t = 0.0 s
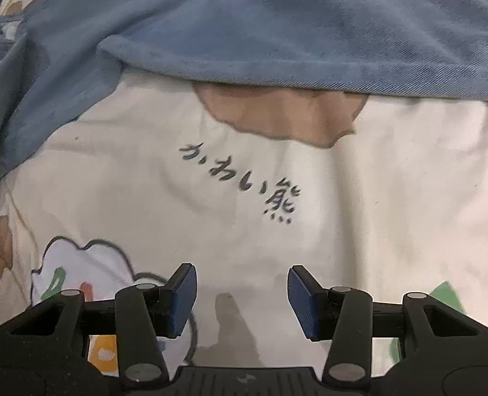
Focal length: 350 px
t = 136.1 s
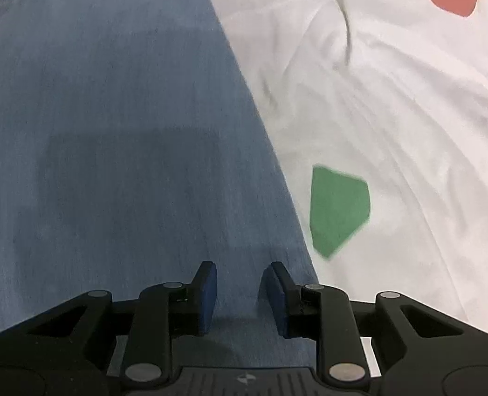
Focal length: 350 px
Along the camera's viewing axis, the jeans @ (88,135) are 17 centimeters out.
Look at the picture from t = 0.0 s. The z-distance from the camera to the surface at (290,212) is 20 centimeters.
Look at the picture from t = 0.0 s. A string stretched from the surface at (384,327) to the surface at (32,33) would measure 49 centimeters.
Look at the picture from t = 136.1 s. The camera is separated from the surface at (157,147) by 17 centimeters.
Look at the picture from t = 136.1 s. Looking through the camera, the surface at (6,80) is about 18 centimeters away.
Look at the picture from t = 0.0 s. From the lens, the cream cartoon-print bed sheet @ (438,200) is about 17 centimeters away.
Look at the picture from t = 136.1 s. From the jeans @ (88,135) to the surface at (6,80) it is 9 centimeters.
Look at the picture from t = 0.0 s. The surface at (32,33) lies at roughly 36 centimeters from the camera.
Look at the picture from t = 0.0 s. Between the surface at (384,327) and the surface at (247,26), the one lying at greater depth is the surface at (247,26).
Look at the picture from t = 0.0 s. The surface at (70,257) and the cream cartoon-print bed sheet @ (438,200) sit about 25 centimeters from each other.
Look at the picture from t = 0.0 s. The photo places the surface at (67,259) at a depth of 24 centimeters.
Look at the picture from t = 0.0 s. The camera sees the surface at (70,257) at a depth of 24 centimeters.
